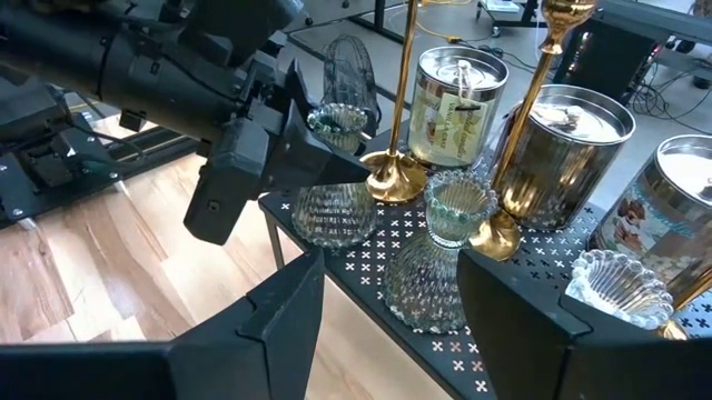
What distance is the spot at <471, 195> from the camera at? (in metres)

0.199 metres

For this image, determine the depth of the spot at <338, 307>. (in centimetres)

39.1 centimetres

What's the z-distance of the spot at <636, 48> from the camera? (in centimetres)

219.6 centimetres

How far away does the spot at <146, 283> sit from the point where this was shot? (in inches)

15.8 inches

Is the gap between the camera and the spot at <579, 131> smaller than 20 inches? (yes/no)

yes

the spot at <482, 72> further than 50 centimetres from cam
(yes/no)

no

